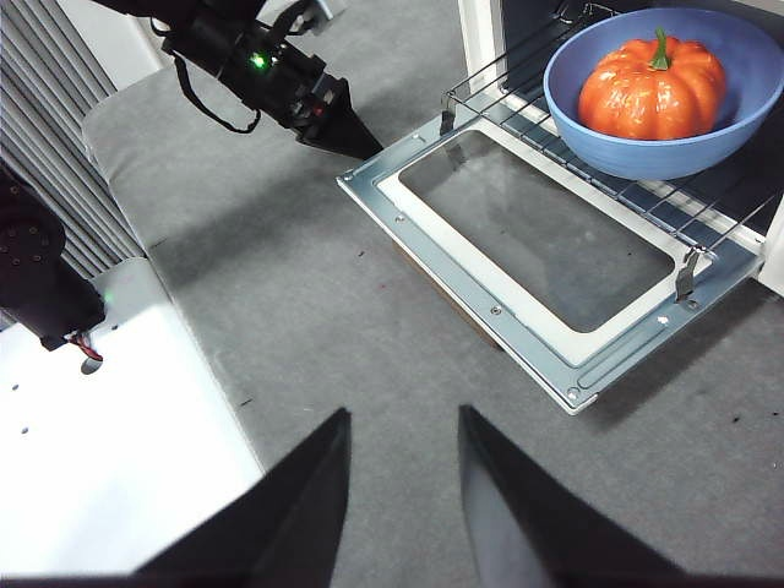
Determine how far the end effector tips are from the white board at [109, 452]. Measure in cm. 37.6 cm
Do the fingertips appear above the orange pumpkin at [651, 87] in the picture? no
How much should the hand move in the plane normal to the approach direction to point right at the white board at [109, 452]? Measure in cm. left: 21.8 cm, down: 19.0 cm
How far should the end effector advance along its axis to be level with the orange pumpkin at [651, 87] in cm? 24.0 cm
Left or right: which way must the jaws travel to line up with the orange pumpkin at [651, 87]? right
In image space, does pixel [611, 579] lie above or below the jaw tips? below
